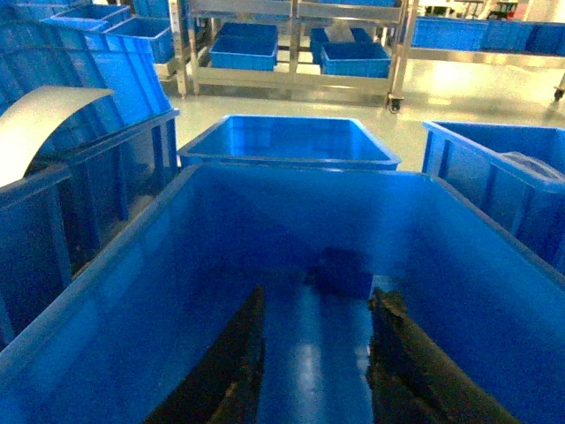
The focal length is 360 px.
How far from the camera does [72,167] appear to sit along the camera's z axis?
469mm

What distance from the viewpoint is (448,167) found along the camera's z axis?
748 mm

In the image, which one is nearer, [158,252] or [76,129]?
[158,252]

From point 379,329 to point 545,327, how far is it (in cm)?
22.4

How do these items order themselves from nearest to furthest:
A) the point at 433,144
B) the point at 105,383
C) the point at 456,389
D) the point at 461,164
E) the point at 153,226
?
the point at 456,389, the point at 105,383, the point at 153,226, the point at 461,164, the point at 433,144

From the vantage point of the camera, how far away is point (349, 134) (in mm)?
883

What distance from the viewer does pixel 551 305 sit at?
0.791 ft

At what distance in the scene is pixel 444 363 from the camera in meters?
0.070

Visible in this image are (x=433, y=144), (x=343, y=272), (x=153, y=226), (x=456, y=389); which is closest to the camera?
(x=456, y=389)

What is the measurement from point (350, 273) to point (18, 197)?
1.231 ft

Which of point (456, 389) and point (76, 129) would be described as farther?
point (76, 129)

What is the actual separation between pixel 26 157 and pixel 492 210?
64.4cm

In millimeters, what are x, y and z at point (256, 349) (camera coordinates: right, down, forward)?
(-8, 29, 79)

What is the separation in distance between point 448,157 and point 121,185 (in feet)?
2.101

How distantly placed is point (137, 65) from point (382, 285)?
64.1cm

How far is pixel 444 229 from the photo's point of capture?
0.398 m

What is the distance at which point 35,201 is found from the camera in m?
0.391

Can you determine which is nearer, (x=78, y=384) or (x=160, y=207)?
(x=78, y=384)

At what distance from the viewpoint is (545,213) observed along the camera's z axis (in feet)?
1.521

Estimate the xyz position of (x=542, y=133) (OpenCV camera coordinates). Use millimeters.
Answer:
(622, -214, 876)

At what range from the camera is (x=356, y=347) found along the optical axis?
1.308 ft

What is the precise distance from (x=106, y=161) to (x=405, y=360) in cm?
59.9

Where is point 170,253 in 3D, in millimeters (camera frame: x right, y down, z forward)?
(-120, 33, 354)
